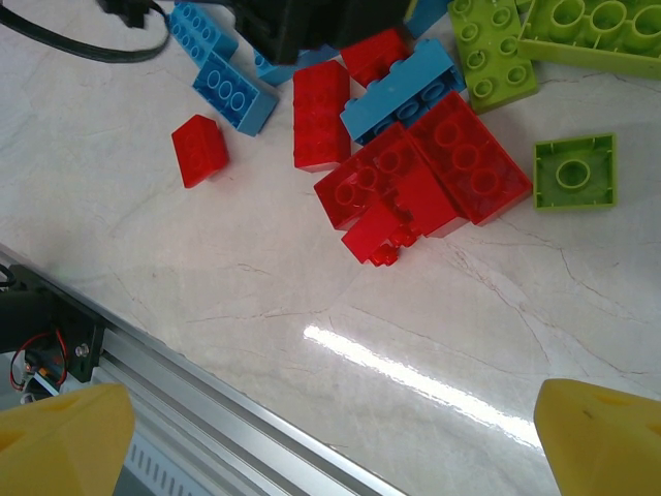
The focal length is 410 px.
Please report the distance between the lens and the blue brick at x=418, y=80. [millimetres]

Around 207 millimetres.

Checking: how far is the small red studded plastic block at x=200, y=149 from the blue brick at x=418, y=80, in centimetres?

Around 17.0 centimetres.

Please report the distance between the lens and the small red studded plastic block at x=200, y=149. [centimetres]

Around 30.2 centimetres.

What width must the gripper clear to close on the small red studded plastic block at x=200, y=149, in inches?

Around 1.5 inches.

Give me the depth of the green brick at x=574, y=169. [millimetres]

Around 183 millimetres.

